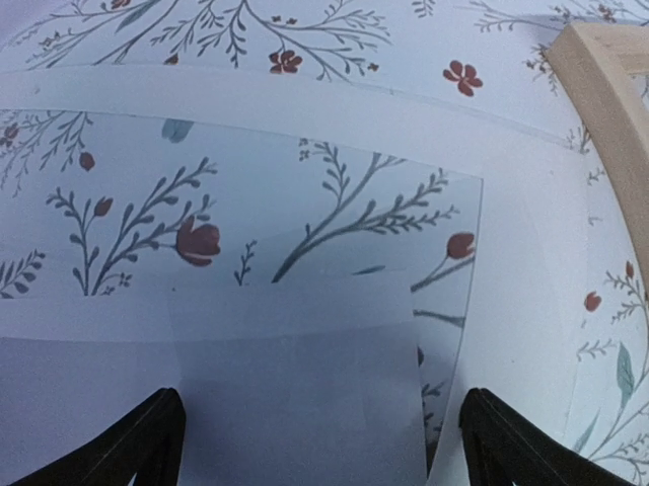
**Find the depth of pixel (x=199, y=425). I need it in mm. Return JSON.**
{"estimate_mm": 96}

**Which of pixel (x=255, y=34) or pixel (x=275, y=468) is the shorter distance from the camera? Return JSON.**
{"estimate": "pixel (x=275, y=468)"}

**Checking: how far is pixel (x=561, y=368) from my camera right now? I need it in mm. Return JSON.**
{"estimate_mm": 98}

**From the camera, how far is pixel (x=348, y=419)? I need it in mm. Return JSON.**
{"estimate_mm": 97}

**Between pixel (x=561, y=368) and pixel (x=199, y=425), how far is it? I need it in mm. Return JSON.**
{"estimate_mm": 127}

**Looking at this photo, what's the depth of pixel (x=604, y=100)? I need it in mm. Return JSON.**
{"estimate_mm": 99}

